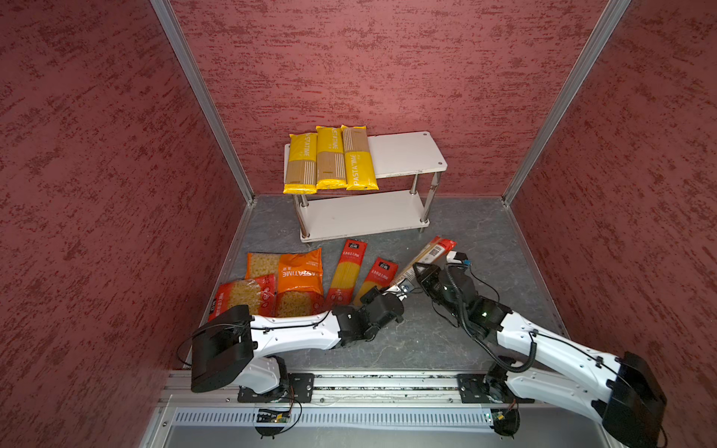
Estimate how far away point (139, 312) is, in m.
0.668
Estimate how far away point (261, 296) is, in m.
0.857
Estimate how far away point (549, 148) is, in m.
1.001
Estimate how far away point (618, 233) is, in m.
0.728
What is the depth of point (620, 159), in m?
0.722
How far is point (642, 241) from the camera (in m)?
0.664
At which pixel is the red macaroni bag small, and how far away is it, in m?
(258, 294), 0.865 m
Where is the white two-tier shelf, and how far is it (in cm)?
(415, 154), 87.1 cm
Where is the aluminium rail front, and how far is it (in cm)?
(406, 390), 76.7 cm
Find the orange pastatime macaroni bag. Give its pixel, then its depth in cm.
(302, 268), 93.1 cm
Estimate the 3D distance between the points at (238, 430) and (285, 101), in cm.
98.3
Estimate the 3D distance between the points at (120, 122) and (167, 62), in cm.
27.1
